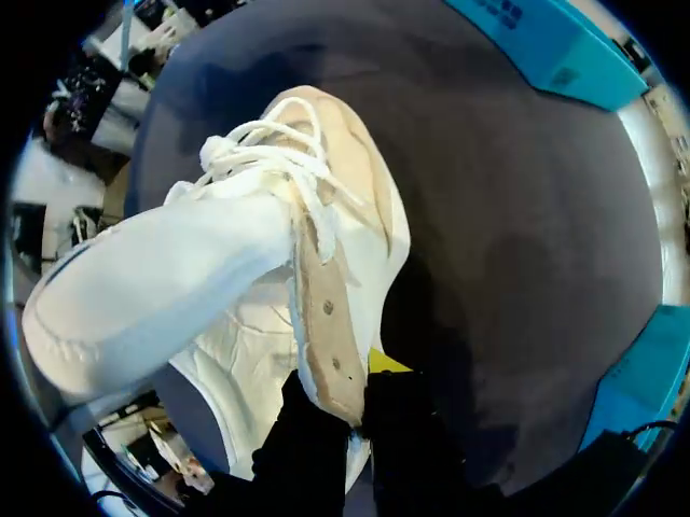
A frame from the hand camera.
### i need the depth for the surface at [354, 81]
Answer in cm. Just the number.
18.1

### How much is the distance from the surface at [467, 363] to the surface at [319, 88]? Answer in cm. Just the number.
30.4

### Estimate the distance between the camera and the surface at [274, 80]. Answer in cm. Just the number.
19.0

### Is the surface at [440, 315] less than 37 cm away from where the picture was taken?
yes

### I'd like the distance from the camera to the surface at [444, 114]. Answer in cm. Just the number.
17.2

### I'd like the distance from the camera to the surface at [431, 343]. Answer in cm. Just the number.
17.2

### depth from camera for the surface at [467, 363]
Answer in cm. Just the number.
16.8

